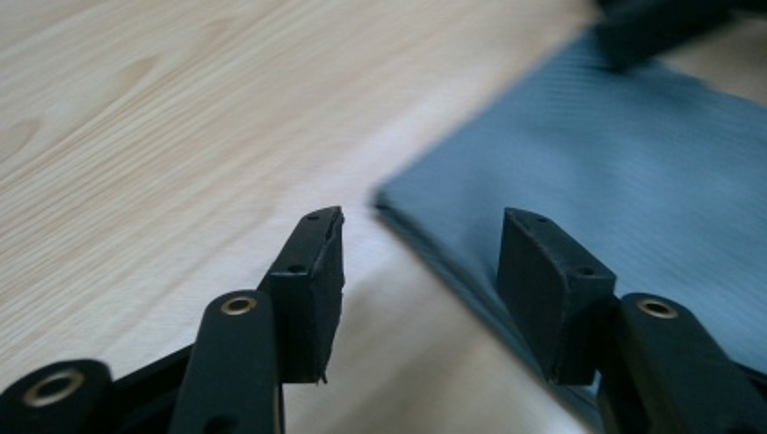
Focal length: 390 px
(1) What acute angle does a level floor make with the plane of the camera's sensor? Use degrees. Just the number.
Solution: 26
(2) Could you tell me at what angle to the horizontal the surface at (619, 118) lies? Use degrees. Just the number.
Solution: 1
